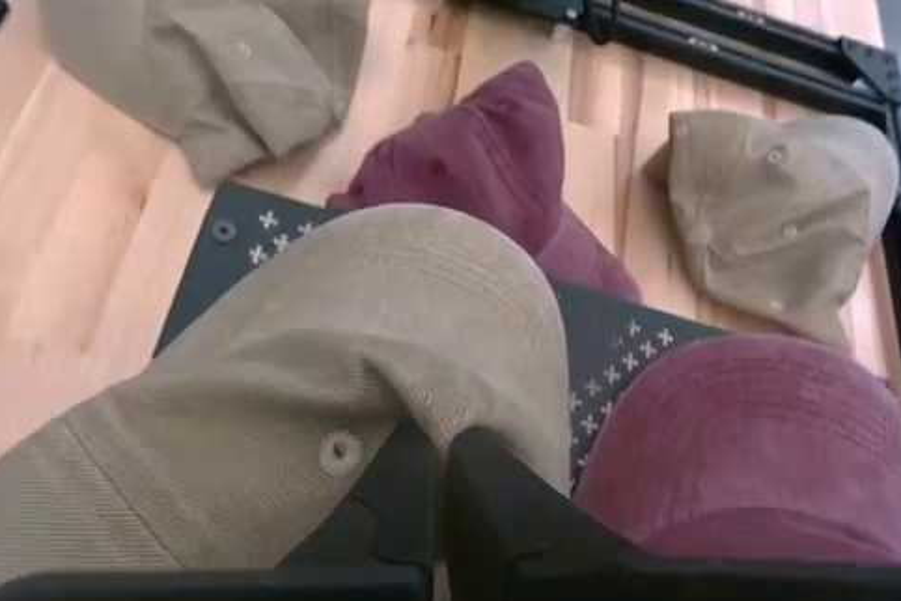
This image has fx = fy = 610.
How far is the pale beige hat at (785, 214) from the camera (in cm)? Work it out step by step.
Real size ≈ 16.9 cm
Edges: (647, 170), (876, 243)
Apparent size = √((876 - 647)² + (243 - 170)²) = 240 px
Depth = focal length · real size / apparent size = 610 · 16.9 / 240 = 43.0 cm
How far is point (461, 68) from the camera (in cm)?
47.8
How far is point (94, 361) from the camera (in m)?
0.344
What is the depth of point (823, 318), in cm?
42.1
